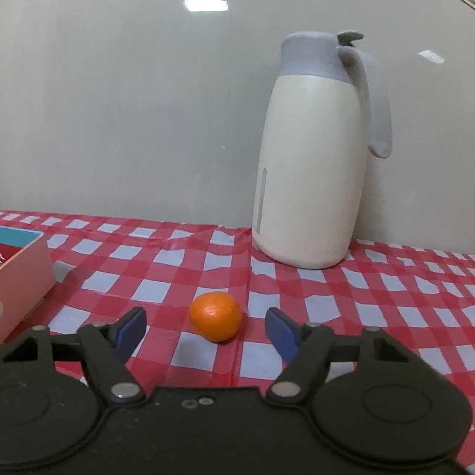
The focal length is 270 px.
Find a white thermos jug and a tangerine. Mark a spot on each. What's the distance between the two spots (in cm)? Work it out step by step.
White thermos jug: pixel (328, 113), depth: about 22.2 cm
Tangerine: pixel (214, 314), depth: about 18.5 cm
Offset across the image: about 20.9 cm
Depth offset = 22.2 - 18.5 = 3.7 cm
Straight-line distance = sqrt(offset across the image^2 + depth offset^2) = sqrt(20.9^2 + 3.7^2) = 21.2 cm
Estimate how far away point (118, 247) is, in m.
0.329
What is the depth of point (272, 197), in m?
0.288
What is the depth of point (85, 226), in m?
0.381
